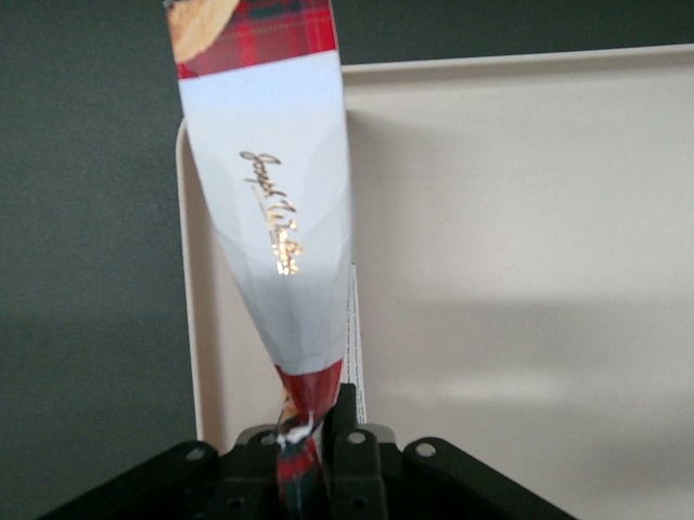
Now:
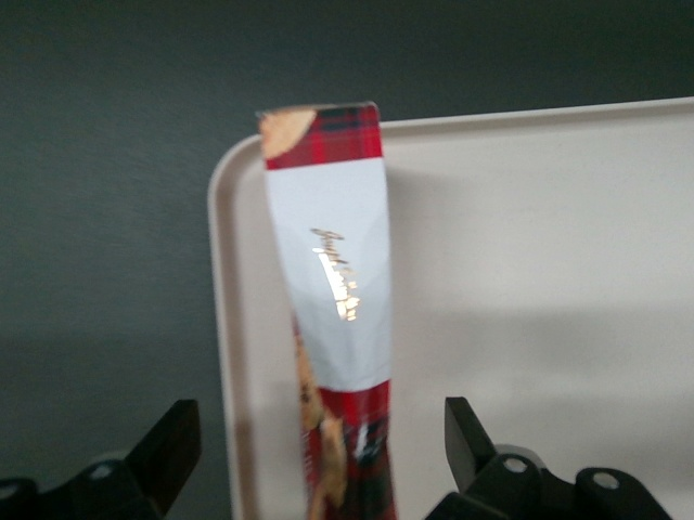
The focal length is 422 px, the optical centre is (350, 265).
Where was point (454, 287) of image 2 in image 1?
[456, 256]
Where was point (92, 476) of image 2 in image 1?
on the gripper
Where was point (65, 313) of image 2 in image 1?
[12, 281]
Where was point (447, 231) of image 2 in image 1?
[449, 192]
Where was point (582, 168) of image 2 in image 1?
[604, 123]
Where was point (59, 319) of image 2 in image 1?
[4, 287]
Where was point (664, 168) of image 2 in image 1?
out of view
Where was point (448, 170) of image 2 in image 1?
[451, 123]
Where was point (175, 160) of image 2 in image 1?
[137, 107]
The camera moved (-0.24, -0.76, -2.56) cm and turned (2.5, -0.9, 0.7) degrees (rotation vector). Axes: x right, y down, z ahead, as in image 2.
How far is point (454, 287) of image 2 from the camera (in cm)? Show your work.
Same point in image 1: (456, 256)
Lens distortion: small
With the camera's turn undone = (456, 256) rotated by (-2.5, 0.9, -0.7) degrees = (463, 273)
Shift in y = 273 − 287 = -14 px
Pixels from centre = 273 − 265 = 8 px
Depth = (focal length × move down − pixels from centre × move ahead) ÷ shift = (422 × (-0.76) − 8 × (-2.56)) ÷ (-14) = (-320.72 − (-20.48)) ÷ (-14) = -300.24 ÷ (-14) = 21.4 cm
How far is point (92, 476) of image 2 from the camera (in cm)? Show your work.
Same point in image 1: it moves with the camera, so can't triangulate
Estimated depth ≈ 10.1 cm
